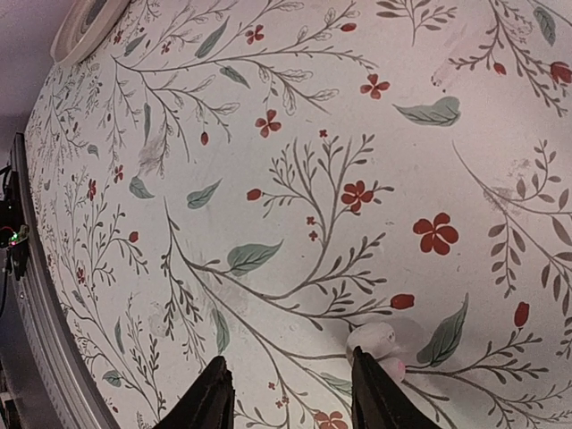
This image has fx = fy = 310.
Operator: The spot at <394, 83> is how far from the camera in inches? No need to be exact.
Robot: 5 inches
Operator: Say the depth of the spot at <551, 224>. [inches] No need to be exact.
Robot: 3 inches
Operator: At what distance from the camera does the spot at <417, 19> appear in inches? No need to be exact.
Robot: 5 inches
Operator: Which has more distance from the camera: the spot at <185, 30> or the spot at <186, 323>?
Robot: the spot at <185, 30>
